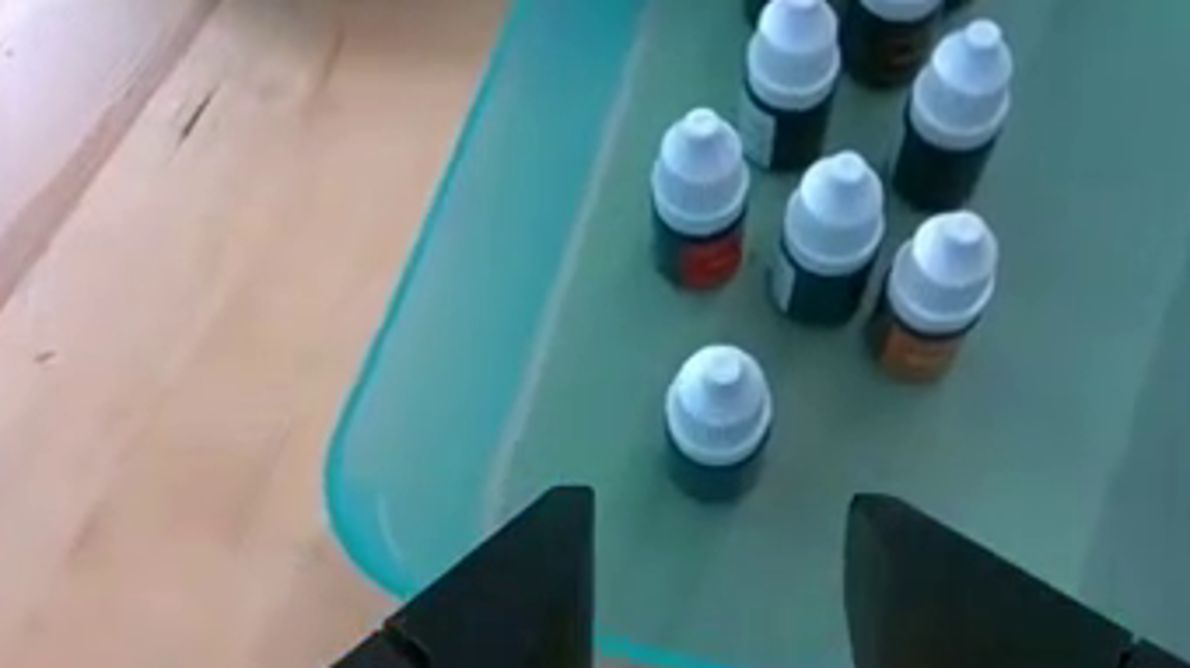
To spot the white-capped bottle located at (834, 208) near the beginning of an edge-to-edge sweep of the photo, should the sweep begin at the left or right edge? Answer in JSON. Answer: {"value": "right"}
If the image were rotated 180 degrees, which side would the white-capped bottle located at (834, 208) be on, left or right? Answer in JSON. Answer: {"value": "left"}
